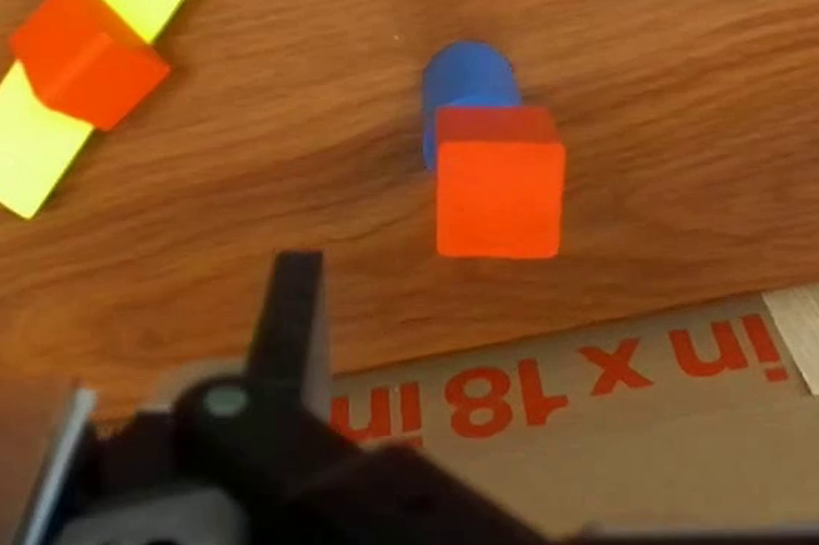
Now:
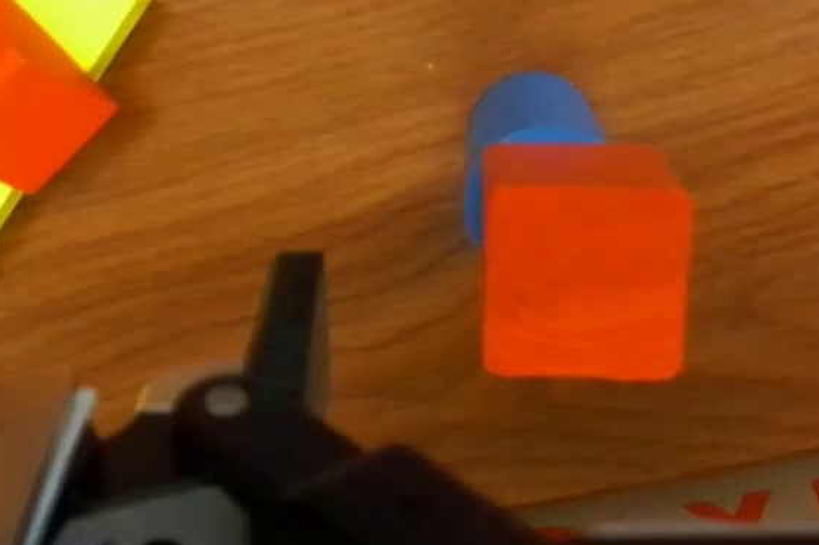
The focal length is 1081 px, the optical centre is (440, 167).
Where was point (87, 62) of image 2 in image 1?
[148, 36]
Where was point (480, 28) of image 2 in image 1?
[433, 10]
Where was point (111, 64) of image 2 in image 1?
[161, 34]
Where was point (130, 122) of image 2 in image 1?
[175, 76]
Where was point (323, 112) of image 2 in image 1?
[318, 69]
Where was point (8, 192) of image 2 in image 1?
[89, 129]
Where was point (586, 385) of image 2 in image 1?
[508, 263]
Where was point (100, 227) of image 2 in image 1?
[153, 152]
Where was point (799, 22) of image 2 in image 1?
[659, 8]
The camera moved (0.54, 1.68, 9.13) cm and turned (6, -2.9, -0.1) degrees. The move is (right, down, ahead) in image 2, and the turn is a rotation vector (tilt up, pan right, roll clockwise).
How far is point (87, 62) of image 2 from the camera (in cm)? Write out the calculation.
Match in image 1: (148, 36)
Lens distortion: small
Corrected for the turn = (148, 36) rotated by (-6, 2.9, 0.1) degrees = (208, 150)
Parallax in x = 208 - 87 = 121 px
Pixels from centre = 208 - 440 = -232 px
Depth = (focal length * move right - pixels from centre * move ahead) / parallax = (1081 * 0.54 - (-232) * 9.13) / 121 = (583.74 - (-2118.16)) / 121 = 2701.9 / 121 = 22.3 cm
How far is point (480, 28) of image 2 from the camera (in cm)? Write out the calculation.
Match in image 1: (433, 10)
Lens distortion: small
Corrected for the turn = (433, 10) rotated by (-6, 2.9, 0.1) degrees = (488, 124)
Parallax in y = 124 - 28 = 96 px
Pixels from centre = 124 - 167 = -43 px
Depth = (focal length * move down - pixels from centre * move ahead) / parallax = (1081 * 1.68 - (-43) * 9.13) / 96 = (1816.08 - (-392.59)) / 96 = 2208.67 / 96 = 23.0 cm
